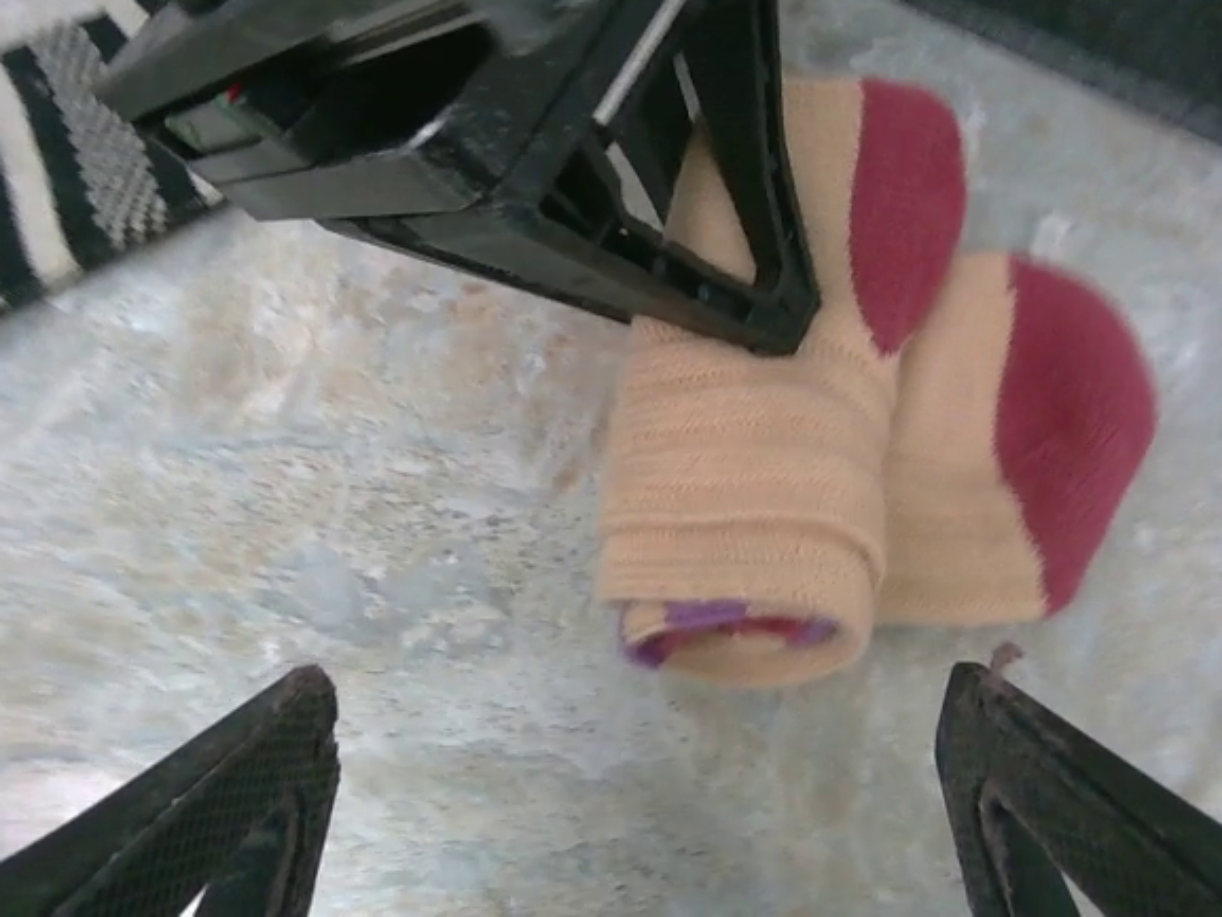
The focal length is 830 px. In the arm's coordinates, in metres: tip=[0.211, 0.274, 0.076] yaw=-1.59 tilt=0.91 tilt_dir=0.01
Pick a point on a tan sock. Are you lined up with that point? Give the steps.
Tan sock: pixel (742, 568)
Going straight down, the gripper lands at: (649, 751)
Offset right in the image ~ 0.015 m
Offset up in the image ~ 0.022 m
Image right, in the arm's axes = (cos(yaw), sin(yaw)) = (cos(-1.59), sin(-1.59)) = (-0.019, -1.000)
Image up, in the arm's axes = (-sin(yaw), cos(yaw)) = (1.000, -0.019)
Move = offset right * image right + offset up * image up = 0.015 * (-0.019, -1.000) + 0.022 * (1.000, -0.019) = (0.022, -0.015) m
Goal = tip + move = (0.211, 0.274) + (0.022, -0.015) = (0.233, 0.259) m
Distance to move = sqrt(0.022**2 + (-0.015)**2) = 0.027 m
Lined up (within 0.02 m)? 0.027 >= 0.02, so no
